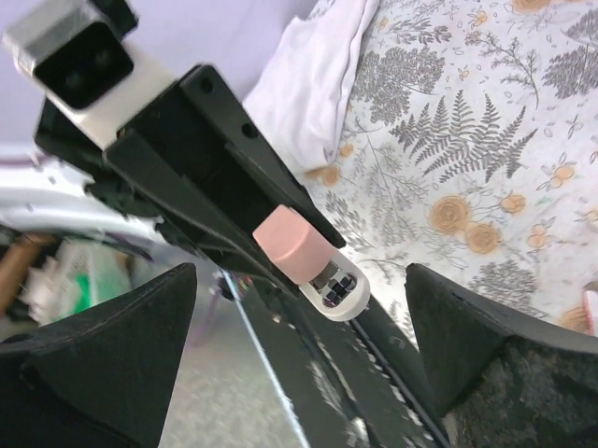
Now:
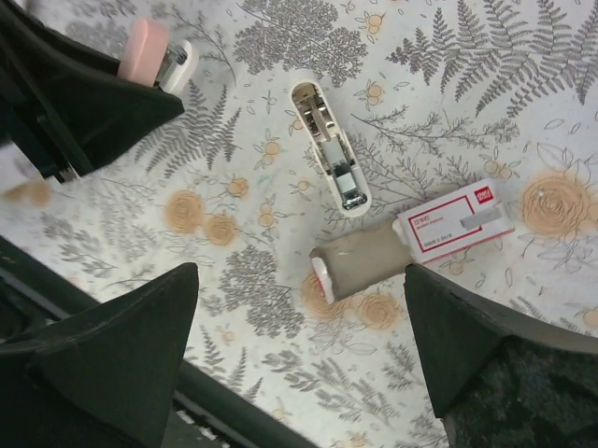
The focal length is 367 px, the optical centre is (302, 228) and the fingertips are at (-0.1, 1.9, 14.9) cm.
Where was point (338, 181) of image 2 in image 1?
out of view
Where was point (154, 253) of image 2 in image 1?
[411, 244]
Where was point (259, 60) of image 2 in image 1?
[572, 84]
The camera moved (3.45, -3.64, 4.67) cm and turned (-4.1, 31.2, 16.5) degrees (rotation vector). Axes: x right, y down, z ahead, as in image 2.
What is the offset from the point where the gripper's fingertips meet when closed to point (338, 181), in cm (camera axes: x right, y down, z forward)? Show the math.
Same point in image 1: out of view, so can't triangulate
Estimated depth: about 27.7 cm
Right of the camera = (x - centre x) * depth / focal length = (338 - 302) * 27.7 / 367 = 2.7 cm
Down from the camera = (y - centre y) * depth / focal length = (181 - 228) * 27.7 / 367 = -3.5 cm
Offset = (right, down, depth) - fingertips = (2.7, -3.5, 27.7) - (-0.1, 1.9, 14.9) = (2.8, -5.4, 12.8) cm
Would the fingertips close on that exact spot? no
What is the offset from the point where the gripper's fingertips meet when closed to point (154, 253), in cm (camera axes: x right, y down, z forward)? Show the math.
Same point in image 1: (411, 244)
Lens distortion: small
With the camera's turn undone = (411, 244) rotated by (4.1, -31.2, -16.5) degrees = (205, 215)
Parallax in x = 205 - 154 = 51 px
Pixels from centre = 205 - 302 = -97 px
Depth = (focal length * move right - pixels from centre * move ahead) / parallax = (367 * 3.45 - (-97) * 4.67) / 51 = (1266.15 - (-452.99)) / 51 = 1719.14 / 51 = 33.7 cm
Right of the camera = (x - centre x) * depth / focal length = (154 - 302) * 33.7 / 367 = -13.6 cm
Down from the camera = (y - centre y) * depth / focal length = (253 - 228) * 33.7 / 367 = 2.3 cm
Offset = (right, down, depth) - fingertips = (-13.6, 2.3, 33.7) - (-0.1, 1.9, 14.9) = (-13.5, 0.4, 18.8) cm
Would the fingertips close on that exact spot? no
